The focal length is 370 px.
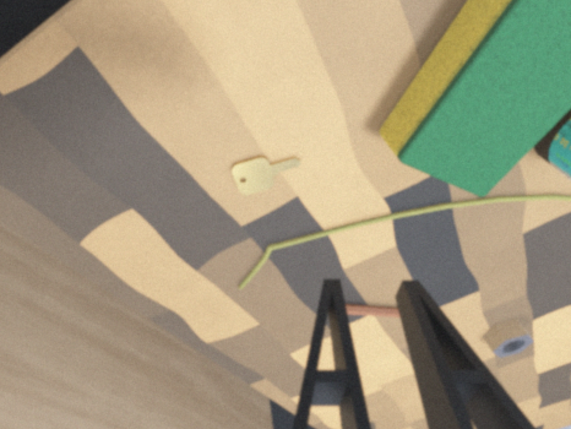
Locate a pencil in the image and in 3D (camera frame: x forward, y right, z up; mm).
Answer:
(371,310), at (332, 78, -87)

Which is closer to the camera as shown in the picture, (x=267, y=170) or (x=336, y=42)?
(x=336, y=42)

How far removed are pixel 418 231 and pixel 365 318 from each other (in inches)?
4.30

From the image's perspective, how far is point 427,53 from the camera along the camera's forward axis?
20.5 cm

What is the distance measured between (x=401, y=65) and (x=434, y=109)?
3.5cm

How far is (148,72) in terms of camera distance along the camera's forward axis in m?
0.188

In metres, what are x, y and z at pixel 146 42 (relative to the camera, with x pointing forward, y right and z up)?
(0.180, -0.065, 0.080)

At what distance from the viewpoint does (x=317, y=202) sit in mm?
255

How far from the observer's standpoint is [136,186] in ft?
0.737

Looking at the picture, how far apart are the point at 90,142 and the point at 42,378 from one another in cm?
42.7

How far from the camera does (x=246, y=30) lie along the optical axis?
0.603 feet

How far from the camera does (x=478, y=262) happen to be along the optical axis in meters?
0.324

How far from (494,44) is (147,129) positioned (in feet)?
0.563

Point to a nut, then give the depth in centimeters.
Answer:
(506, 335), 38.2 centimeters

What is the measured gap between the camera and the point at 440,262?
1.036ft

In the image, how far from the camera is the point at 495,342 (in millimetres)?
389

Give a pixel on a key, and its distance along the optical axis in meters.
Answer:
(260,173), 0.229 meters

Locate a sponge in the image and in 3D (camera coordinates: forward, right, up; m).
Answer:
[514, 64], at (0.179, 0.104, 0.068)

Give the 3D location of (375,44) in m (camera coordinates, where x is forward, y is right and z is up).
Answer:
(0.198, 0.046, 0.086)
